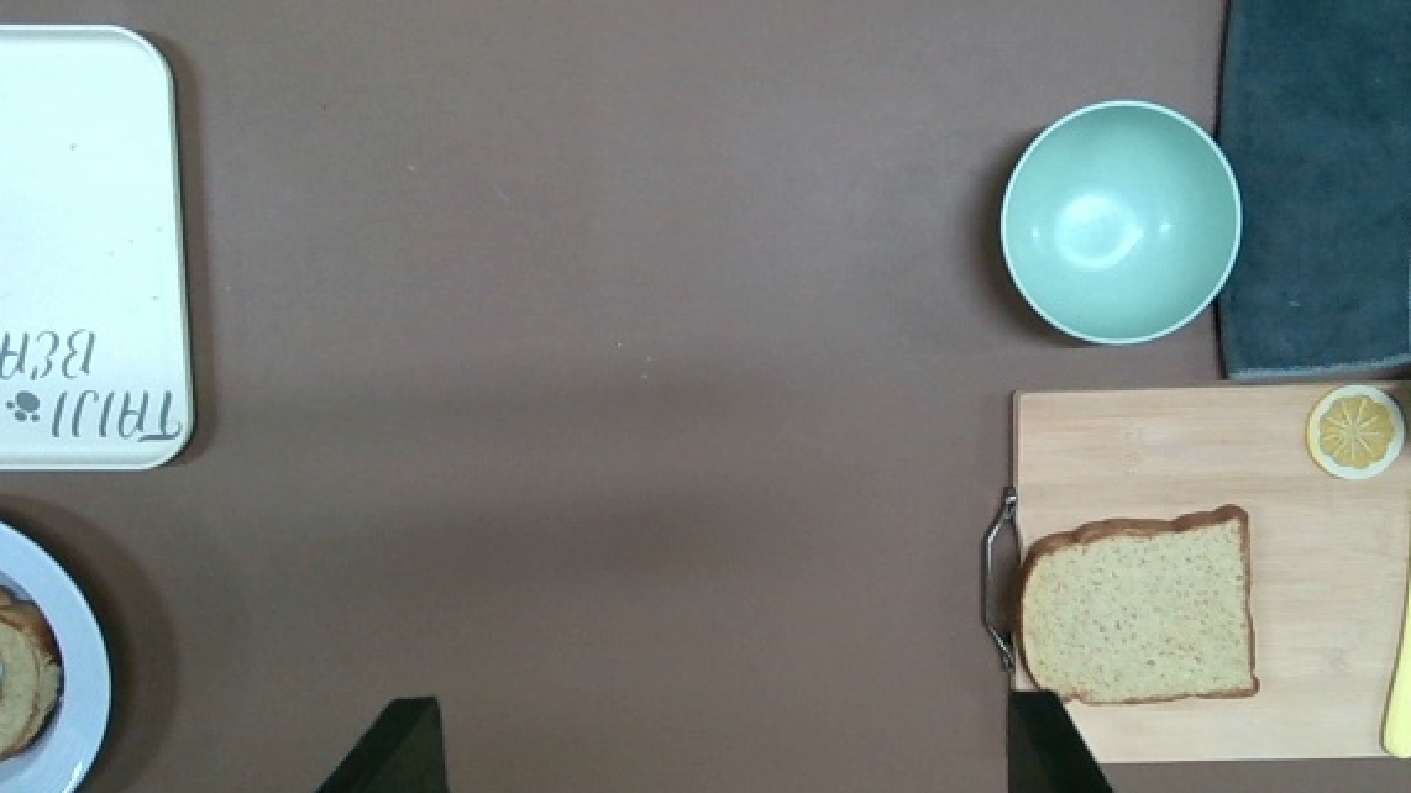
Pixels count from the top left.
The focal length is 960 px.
Planning a pinch grasp on the lemon slice near column 1355, row 423: how wide is it? No need to be exact.
=> approx. 0.06 meters
